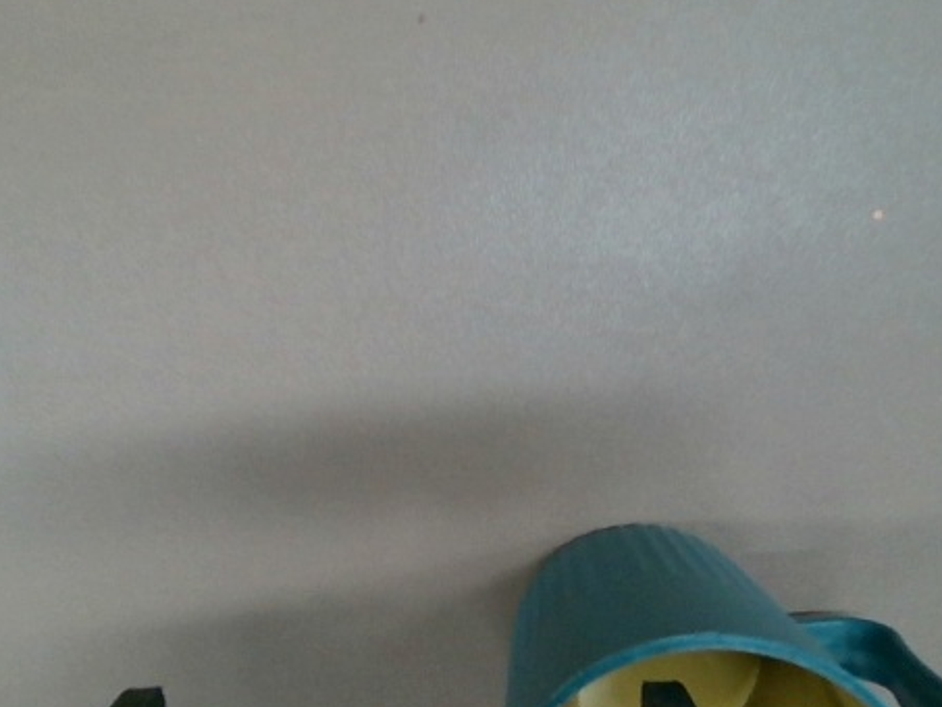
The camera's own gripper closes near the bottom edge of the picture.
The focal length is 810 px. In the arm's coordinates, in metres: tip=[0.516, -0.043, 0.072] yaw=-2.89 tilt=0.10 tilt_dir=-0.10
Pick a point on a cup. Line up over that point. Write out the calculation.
Cup: at (624, 601)
Going straight down, the gripper lands at: (445, 584)
Offset right in the picture ≈ 0.045 m
Offset up in the picture ≈ 0.016 m, after correcting for the viewing angle (in raw pixels, the point is below the landing spot)
Picture right, in the arm's axes = (cos(yaw), sin(yaw)) = (cos(-2.89), sin(-2.89)) = (-0.969, -0.249)
Picture up, in the arm's axes = (-sin(yaw), cos(yaw)) = (0.249, -0.969)
Move = offset right * picture right + offset up * picture up = 0.045 * (-0.969, -0.249) + 0.016 * (0.249, -0.969) = (-0.040, -0.027) m
Target = tip + move = (0.516, -0.043) + (-0.040, -0.027) = (0.476, -0.070) m
Distance to move = sqrt((-0.040)^2 + (-0.027)^2) = 0.048 m
Lined up already (within 0.02 m)? 0.048 >= 0.02, so no
